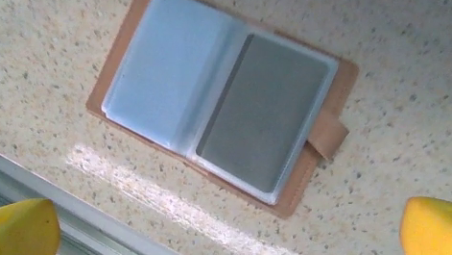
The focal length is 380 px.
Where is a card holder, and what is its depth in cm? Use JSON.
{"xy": [205, 102], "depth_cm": 24.2}
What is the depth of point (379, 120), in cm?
22.9
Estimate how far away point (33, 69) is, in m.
0.284
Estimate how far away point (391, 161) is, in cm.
22.6
